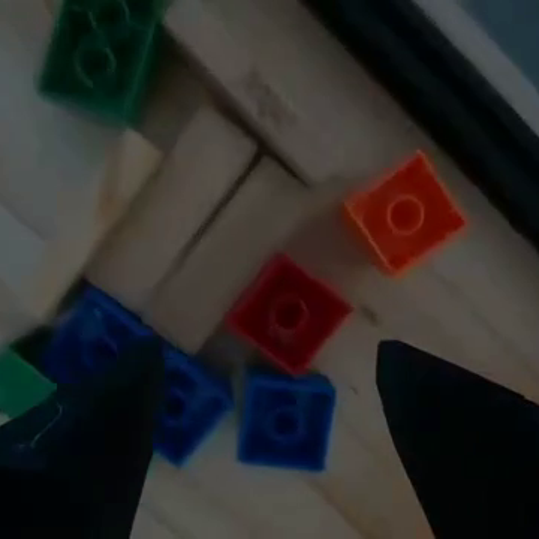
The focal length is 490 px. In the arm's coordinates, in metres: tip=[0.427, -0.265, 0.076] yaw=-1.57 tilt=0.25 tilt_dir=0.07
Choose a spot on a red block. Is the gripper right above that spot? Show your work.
Red block: at (288, 312)
Going straight down, the gripper lands at: (262, 304)
Offset right in the picture ≈ 0.009 m
Offset up in the picture ≈ -0.003 m
Picture right, in the arm's axes = (cos(yaw), sin(yaw)) = (cos(-1.57), sin(-1.57)) = (0.001, -1.000)
Picture up, in the arm's axes = (-sin(yaw), cos(yaw)) = (1.000, 0.001)
Move = offset right · picture right + offset up · picture up = 0.009 · (0.001, -1.000) + (-0.003) · (1.000, 0.001) = (-0.003, -0.009) m
New position = tip + move = (0.427, -0.265) + (-0.003, -0.009) = (0.424, -0.274) m
Length of the move = √((-0.003)² + (-0.009)²) = 0.009 m
Lined up (within 0.02 m)? 0.009 < 0.02, so yes
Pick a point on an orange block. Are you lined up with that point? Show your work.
Orange block: at (400, 213)
Going straight down, the gripper lands at: (262, 304)
Offset right in the picture ≈ 0.048 m
Offset up in the picture ≈ 0.032 m
Picture right, in the arm's axes = (cos(yaw), sin(yaw)) = (cos(-1.57), sin(-1.57)) = (0.001, -1.000)
Picture up, in the arm's axes = (-sin(yaw), cos(yaw)) = (1.000, 0.001)
Move = offset right · picture right + offset up · picture up = 0.048 · (0.001, -1.000) + 0.032 · (1.000, 0.001) = (0.032, -0.048) m
New position = tip + move = (0.427, -0.265) + (0.032, -0.048) = (0.459, -0.313) m
Length of the move = √(0.032² + (-0.048)²) = 0.058 m
Lined up (within 0.02 m)? 0.058 ≥ 0.02, so no
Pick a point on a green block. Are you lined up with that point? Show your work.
Green block: at (102, 54)
Going straight down, the gripper lands at: (262, 304)
Offset right in the picture ≈ -0.054 m
Offset up in the picture ≈ 0.084 m
Picture right, in the arm's axes = (cos(yaw), sin(yaw)) = (cos(-1.57), sin(-1.57)) = (0.001, -1.000)
Picture up, in the arm's axes = (-sin(yaw), cos(yaw)) = (1.000, 0.001)
Move = offset right · picture right + offset up · picture up = -0.054 · (0.001, -1.000) + 0.084 · (1.000, 0.001) = (0.084, 0.054) m
New position = tip + move = (0.427, -0.265) + (0.084, 0.054) = (0.511, -0.211) m
Length of the move = √(0.084² + 0.054²) = 0.100 m
Lined up (within 0.02 m)? 0.100 ≥ 0.02, so no
